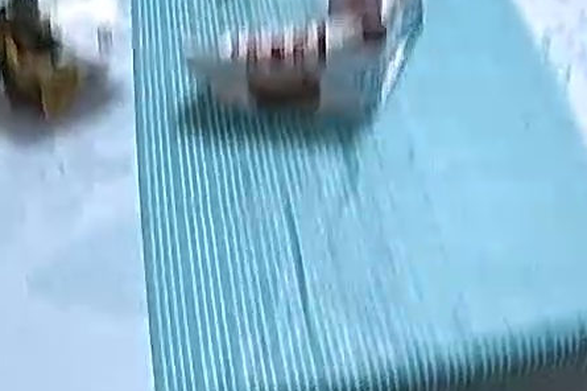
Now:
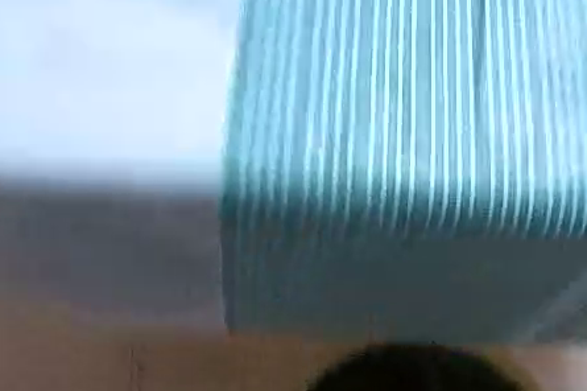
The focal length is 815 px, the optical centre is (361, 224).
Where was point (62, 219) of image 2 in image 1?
out of view
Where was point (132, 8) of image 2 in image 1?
[76, 317]
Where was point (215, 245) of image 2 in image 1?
out of view
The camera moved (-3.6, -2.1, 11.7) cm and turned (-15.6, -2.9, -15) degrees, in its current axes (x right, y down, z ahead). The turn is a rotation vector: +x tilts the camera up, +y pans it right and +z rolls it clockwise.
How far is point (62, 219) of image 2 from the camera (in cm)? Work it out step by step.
Match in image 1: out of view, so can't triangulate
Estimated depth ≈ 21.4 cm
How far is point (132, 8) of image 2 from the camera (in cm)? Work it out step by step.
Match in image 1: (76, 317)
Lens distortion: too large to triangulate
Estimated depth ≈ 22.2 cm
